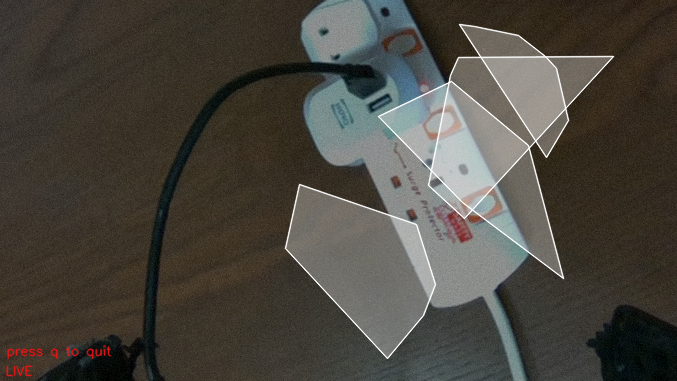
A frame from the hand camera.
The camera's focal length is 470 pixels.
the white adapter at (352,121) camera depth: 10 inches
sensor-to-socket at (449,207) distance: 11 inches
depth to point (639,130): 11 inches
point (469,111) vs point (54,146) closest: point (469,111)
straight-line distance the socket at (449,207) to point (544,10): 5 inches
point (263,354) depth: 14 inches
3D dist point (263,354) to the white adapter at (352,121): 8 inches
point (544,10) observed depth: 11 inches
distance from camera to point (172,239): 15 inches
